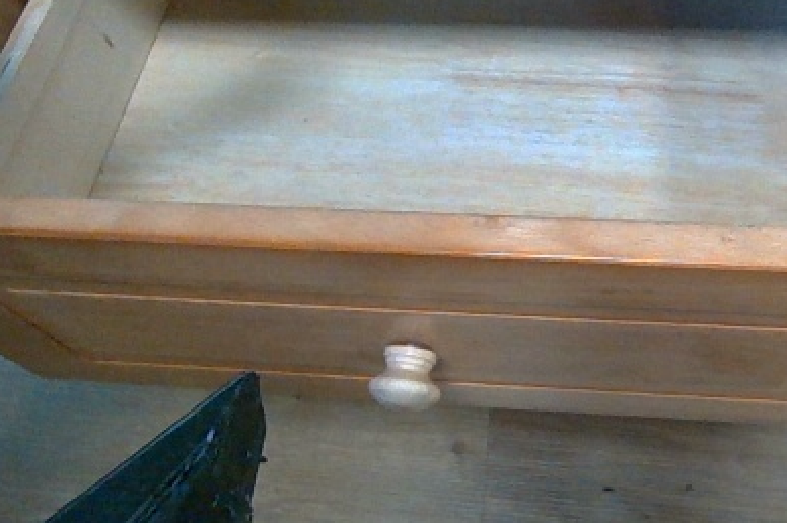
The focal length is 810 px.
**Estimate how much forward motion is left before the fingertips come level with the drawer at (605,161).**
24.7 cm

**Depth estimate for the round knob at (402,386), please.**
26.6 cm

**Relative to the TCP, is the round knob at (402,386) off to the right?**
no

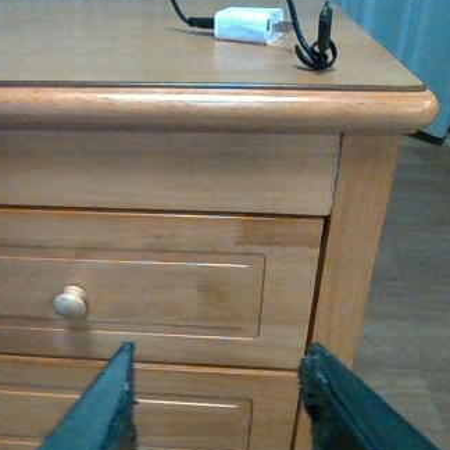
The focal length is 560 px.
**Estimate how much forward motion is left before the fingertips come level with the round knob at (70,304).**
25.8 cm

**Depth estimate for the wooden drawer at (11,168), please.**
38.5 cm

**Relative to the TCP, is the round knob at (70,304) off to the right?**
no

